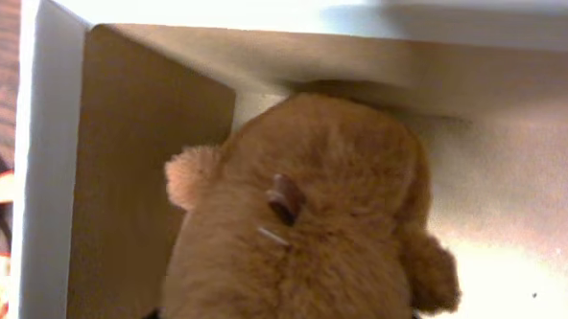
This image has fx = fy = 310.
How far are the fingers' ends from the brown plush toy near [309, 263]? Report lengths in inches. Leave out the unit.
1.4
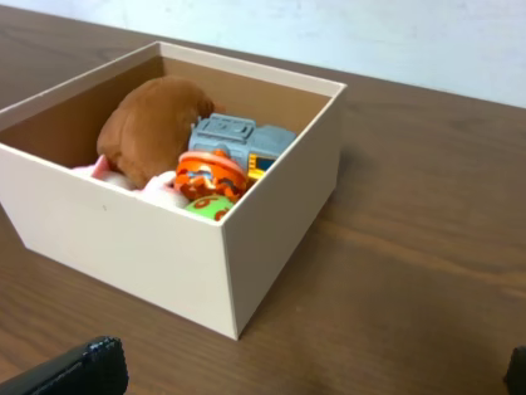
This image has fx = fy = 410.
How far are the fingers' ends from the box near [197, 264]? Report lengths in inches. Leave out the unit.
5.7
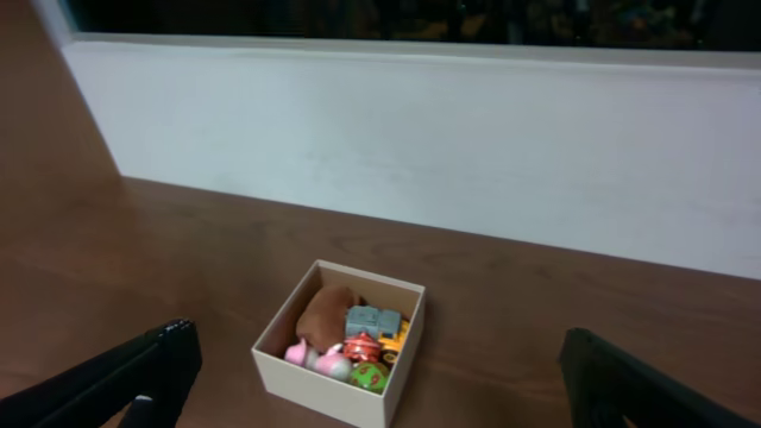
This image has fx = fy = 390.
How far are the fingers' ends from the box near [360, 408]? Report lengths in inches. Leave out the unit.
17.2
